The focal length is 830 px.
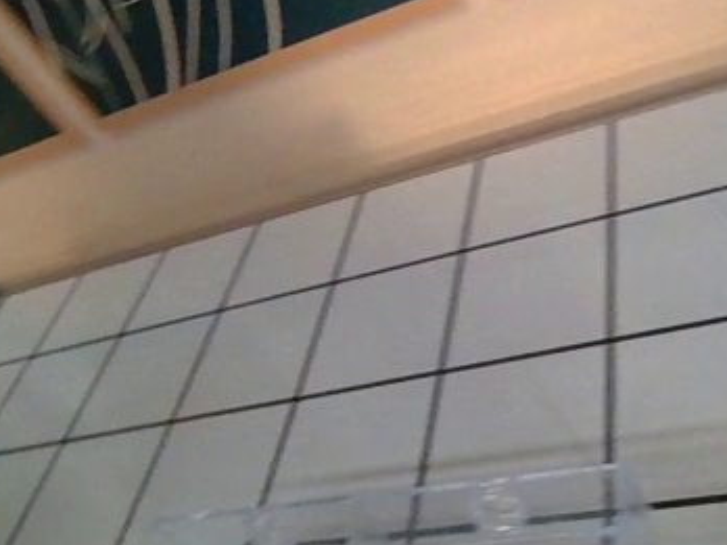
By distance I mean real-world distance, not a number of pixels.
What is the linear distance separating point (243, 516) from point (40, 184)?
1.428 ft

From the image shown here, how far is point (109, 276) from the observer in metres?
0.763

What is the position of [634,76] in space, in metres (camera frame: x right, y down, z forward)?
(0.188, -0.137, 0.558)

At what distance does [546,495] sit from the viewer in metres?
0.372

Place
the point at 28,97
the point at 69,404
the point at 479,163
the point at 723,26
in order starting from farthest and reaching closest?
the point at 28,97 > the point at 69,404 > the point at 479,163 > the point at 723,26

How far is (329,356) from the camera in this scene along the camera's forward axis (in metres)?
0.527

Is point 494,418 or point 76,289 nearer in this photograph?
point 494,418

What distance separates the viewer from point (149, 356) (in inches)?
24.97

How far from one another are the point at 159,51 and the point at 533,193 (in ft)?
1.007

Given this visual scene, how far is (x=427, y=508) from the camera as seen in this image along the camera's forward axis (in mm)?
403

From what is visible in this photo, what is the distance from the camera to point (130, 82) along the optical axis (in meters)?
0.676

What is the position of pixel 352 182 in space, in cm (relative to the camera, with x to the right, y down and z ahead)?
(-0.7, -7.1, 66.9)

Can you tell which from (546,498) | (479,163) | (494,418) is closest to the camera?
(546,498)

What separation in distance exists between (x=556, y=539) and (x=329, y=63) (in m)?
0.394

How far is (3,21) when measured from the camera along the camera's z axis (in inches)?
26.21

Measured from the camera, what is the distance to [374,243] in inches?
23.22

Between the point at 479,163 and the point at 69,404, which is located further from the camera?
the point at 69,404

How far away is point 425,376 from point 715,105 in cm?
25.7

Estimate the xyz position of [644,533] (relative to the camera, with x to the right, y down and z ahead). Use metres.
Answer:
(0.119, 0.111, 0.333)

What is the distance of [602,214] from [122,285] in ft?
1.413

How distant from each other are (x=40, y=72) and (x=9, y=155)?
0.105 meters

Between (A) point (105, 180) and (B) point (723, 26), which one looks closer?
(B) point (723, 26)

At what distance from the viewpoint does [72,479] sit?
57.1 cm
